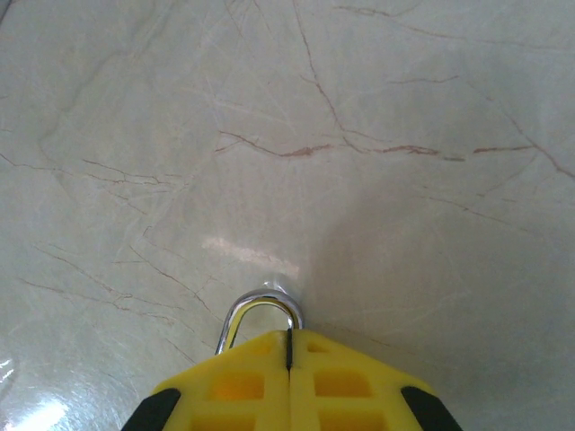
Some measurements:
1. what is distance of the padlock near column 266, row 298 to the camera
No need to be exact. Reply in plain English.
The camera is separated from the padlock near column 266, row 298 by 10 cm.
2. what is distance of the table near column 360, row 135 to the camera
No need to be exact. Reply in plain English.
The camera is separated from the table near column 360, row 135 by 8 cm.
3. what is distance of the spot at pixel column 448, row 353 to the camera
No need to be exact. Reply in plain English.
The camera is separated from the spot at pixel column 448, row 353 by 8 cm.
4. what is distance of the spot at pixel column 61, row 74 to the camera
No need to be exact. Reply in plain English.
The camera is separated from the spot at pixel column 61, row 74 by 11 cm.
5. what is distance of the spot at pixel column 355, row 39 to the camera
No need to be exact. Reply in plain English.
The camera is separated from the spot at pixel column 355, row 39 by 7 cm.
